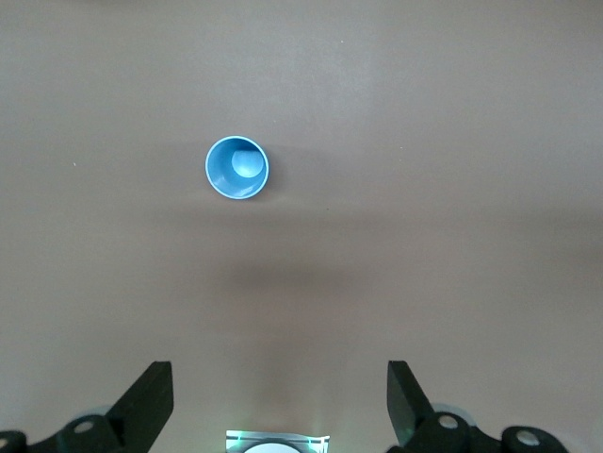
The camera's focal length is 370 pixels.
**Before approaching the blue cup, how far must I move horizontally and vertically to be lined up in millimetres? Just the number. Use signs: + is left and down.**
92, -121

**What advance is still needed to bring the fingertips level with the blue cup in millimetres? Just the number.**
407

